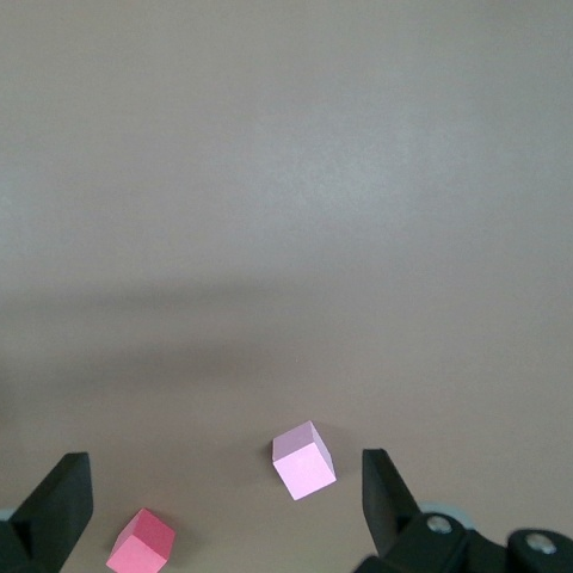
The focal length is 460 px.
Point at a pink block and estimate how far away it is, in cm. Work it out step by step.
Position in the image: (301, 458)
Edge pixels: (287, 431), (317, 490)
Size in pixels = sqrt((317 - 287)^2 + (490 - 431)^2) = 66 px
Real size ≈ 8.2 cm
Depth = focal length * real size / size in pixels = 460 * 8.2 / 66 = 57.2 cm
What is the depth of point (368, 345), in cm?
61.3
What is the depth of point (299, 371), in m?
0.62
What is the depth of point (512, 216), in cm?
58.4
